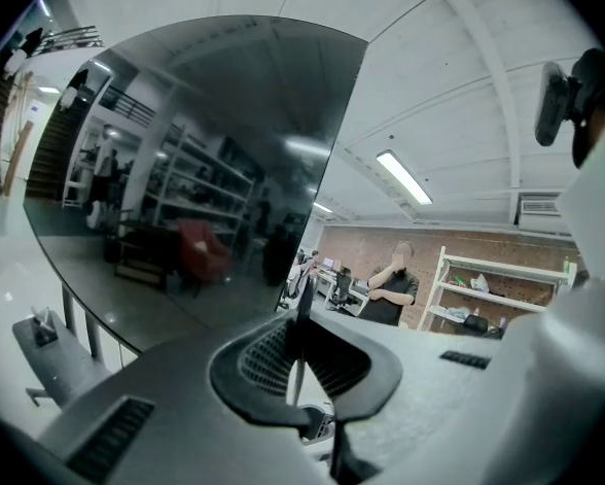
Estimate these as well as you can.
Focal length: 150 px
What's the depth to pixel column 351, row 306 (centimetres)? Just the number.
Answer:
396.1
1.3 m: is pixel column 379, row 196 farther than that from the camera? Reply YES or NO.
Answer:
YES
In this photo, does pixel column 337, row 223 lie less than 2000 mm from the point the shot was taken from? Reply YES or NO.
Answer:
NO
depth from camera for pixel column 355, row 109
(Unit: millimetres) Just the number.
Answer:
1350
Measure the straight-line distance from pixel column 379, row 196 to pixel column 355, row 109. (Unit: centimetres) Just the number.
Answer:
213.4
